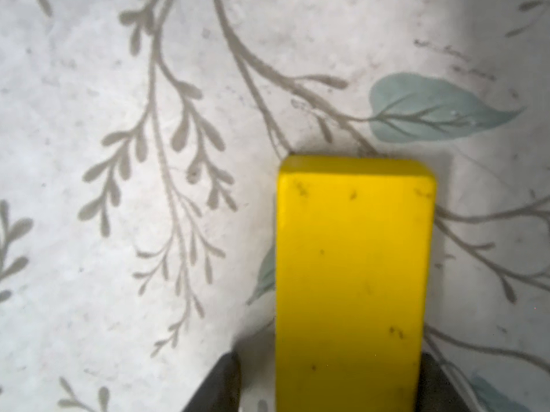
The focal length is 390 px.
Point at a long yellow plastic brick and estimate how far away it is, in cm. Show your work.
Location: (353, 206)
Edge pixels: (276, 332), (421, 335)
Size in the image = √((421 - 276)² + (335 - 332)²) = 145 px
Real size ≈ 2.9 cm
Distance = focal length · real size / size in the image = 390 · 2.9 / 145 = 7.8 cm
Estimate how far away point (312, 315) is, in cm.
7.7
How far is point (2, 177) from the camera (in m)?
0.085
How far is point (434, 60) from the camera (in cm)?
8.1
